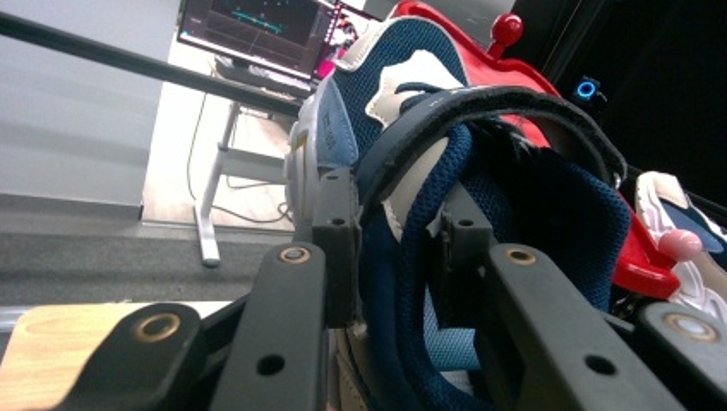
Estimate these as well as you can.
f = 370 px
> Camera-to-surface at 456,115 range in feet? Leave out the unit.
0.3
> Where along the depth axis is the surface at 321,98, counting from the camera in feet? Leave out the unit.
0.5
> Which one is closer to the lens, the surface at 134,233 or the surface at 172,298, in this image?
surface at 172,298
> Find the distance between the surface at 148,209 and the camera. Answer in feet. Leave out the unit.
5.6
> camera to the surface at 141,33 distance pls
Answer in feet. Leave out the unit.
4.2
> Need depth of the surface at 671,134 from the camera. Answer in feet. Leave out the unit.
4.2
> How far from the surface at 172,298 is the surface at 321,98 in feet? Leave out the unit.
4.6
